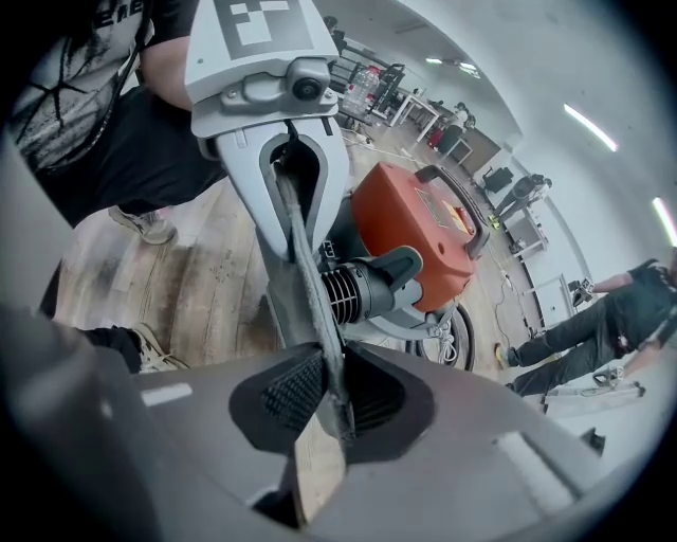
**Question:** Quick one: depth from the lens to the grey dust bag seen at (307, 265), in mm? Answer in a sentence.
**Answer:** Along the camera's viewing axis, the grey dust bag seen at (307, 265) is 103 mm out.

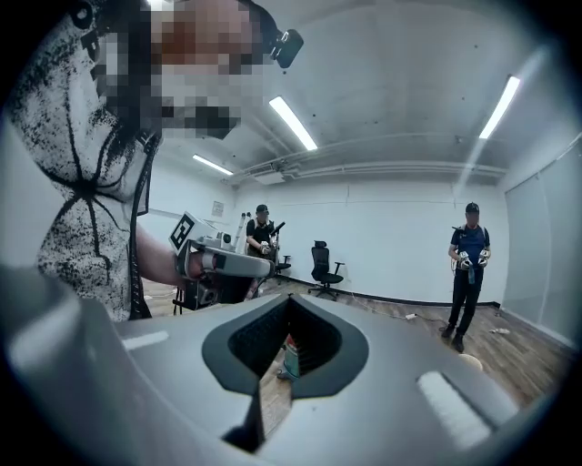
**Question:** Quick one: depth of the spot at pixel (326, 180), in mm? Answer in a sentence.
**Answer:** Along the camera's viewing axis, the spot at pixel (326, 180) is 3977 mm out.

